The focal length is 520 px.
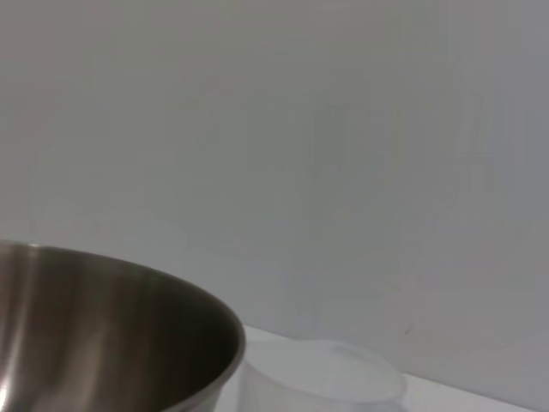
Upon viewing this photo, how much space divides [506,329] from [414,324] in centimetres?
7.2

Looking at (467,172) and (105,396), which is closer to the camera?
(105,396)

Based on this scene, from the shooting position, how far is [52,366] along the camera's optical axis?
0.961 ft

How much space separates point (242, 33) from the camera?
0.46 meters

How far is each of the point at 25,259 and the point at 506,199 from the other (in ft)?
1.12

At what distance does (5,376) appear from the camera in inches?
11.52

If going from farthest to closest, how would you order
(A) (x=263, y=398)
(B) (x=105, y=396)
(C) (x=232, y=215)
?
(C) (x=232, y=215), (A) (x=263, y=398), (B) (x=105, y=396)

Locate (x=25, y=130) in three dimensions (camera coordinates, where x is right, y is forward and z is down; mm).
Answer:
(-273, 561, -82)

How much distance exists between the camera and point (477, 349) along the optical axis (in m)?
0.43

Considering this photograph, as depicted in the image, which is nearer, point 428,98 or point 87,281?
point 87,281

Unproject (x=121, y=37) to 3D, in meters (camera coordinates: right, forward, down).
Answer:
(-0.152, 0.500, -0.162)

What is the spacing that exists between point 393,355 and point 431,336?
1.55 inches

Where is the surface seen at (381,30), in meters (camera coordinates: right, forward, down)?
(0.080, 0.417, -0.141)

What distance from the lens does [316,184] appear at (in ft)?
1.50

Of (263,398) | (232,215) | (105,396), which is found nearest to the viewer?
(105,396)

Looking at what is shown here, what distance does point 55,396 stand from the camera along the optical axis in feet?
0.95

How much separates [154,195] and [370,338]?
0.813 ft

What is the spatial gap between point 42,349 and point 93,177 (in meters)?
0.28

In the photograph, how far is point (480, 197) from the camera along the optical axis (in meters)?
0.41

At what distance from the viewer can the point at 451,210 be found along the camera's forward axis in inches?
16.68

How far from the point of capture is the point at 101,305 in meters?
0.29

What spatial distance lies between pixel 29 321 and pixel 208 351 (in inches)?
4.80
